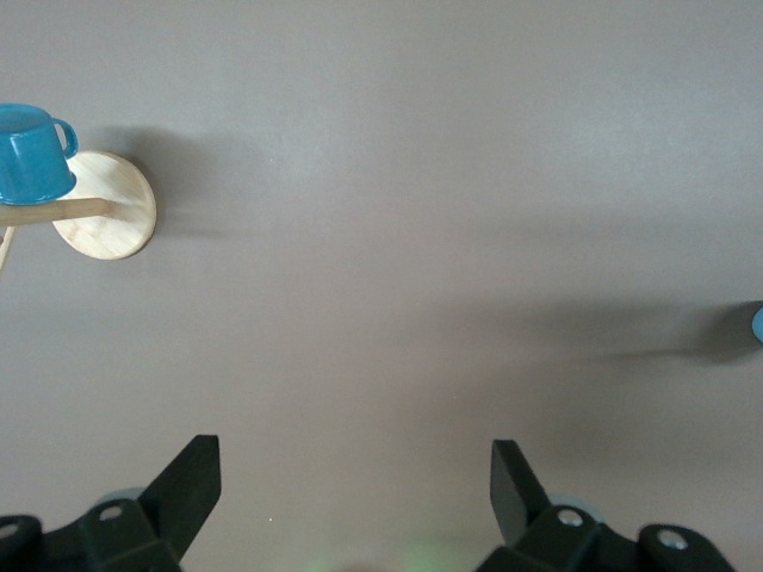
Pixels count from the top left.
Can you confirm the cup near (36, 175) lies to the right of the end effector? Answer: No
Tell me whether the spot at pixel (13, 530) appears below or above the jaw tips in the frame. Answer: Below
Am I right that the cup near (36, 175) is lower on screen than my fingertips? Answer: No
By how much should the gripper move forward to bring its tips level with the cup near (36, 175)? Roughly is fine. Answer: ~0.27 m
